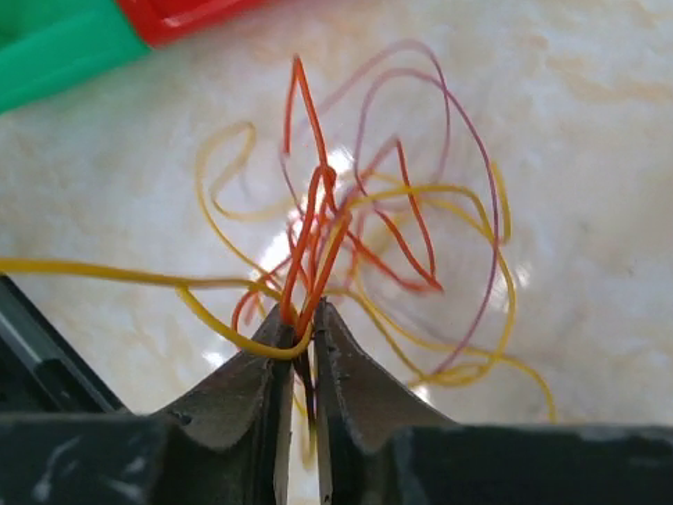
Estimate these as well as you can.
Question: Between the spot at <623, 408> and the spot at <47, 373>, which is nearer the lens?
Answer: the spot at <623, 408>

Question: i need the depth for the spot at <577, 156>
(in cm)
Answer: 21 cm

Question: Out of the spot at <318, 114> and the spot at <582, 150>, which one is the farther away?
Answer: the spot at <318, 114>

